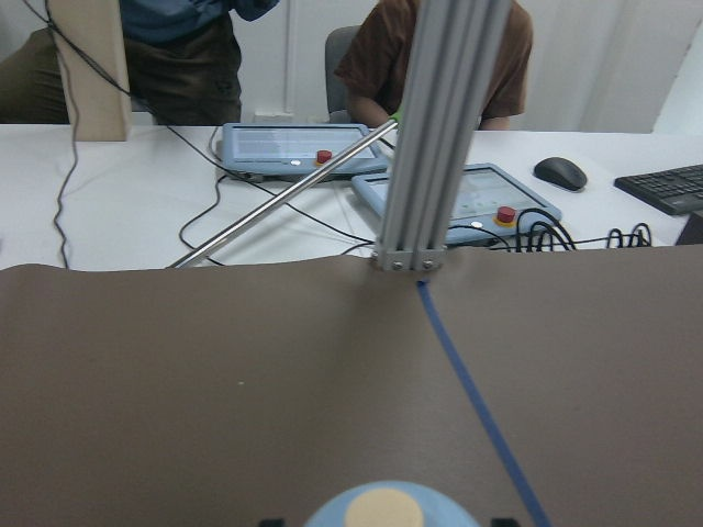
Guess how far pixel (x=509, y=244) is from the lens.
1: 45.3 cm
2: 75.1 cm
-> 2: 75.1 cm
What is the direct line distance between pixel (x=622, y=139) and pixel (x=509, y=244)?
1: 41.6 cm
2: 71.9 cm
3: 124.4 cm
-> 2: 71.9 cm
How far off is pixel (x=517, y=75) from pixel (x=277, y=257)?
1: 97.7 cm
2: 52.2 cm
-> 1: 97.7 cm
Is pixel (x=277, y=257) nearer than 46 cm to the camera or not?
1: No
2: Yes
-> 1: No
Estimate depth: pixel (x=622, y=139).
1: 261.7 cm
2: 546.9 cm
3: 125.3 cm
-> 3: 125.3 cm
How far is pixel (x=388, y=333) from pixel (x=222, y=35)?
1: 234.7 cm
2: 107.3 cm
3: 513.8 cm
-> 2: 107.3 cm
what is the distance from camera to pixel (x=517, y=75) minus the distance to pixel (x=388, y=333)
1: 31.7 cm
2: 156.4 cm
3: 53.9 cm
4: 91.8 cm
-> 4: 91.8 cm
